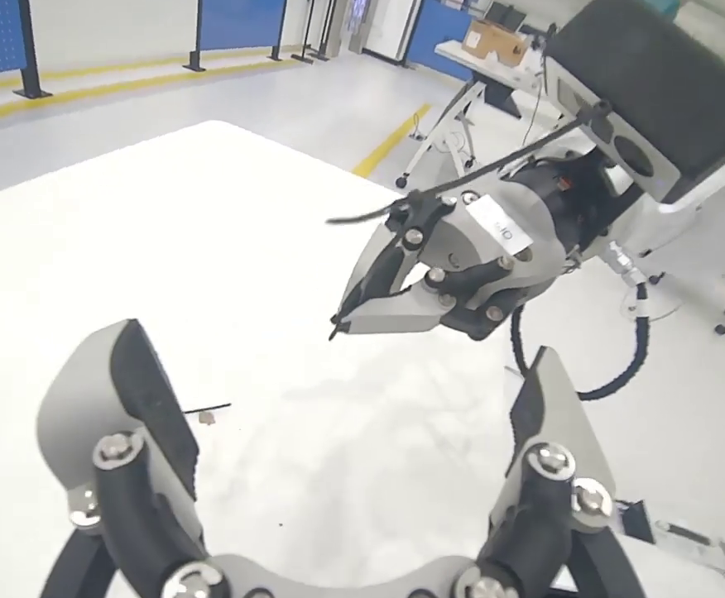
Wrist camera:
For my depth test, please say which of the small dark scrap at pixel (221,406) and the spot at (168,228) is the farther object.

The spot at (168,228), I'd say.

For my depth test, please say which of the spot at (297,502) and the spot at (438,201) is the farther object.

The spot at (297,502), I'd say.

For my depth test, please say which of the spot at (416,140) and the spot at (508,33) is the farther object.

The spot at (416,140), I'd say.

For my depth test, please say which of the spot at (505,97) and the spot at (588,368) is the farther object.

The spot at (505,97), I'd say.

